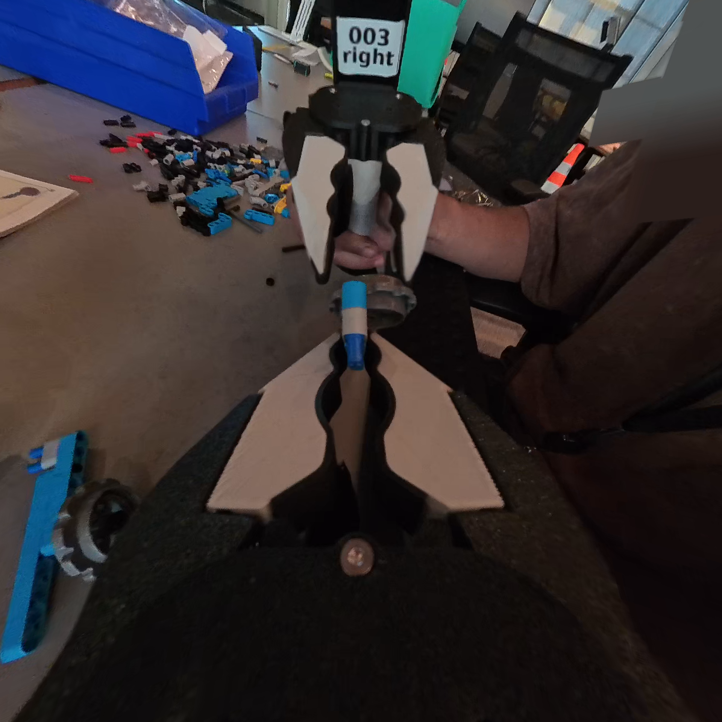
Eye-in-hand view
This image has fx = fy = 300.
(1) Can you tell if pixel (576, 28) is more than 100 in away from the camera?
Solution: yes
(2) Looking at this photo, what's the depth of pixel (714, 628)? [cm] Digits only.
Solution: 16.3
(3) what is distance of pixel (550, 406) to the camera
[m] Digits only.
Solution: 0.304
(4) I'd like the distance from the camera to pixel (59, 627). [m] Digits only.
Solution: 0.124
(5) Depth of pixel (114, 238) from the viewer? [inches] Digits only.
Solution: 10.6
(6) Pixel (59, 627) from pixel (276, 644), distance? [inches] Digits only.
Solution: 6.1
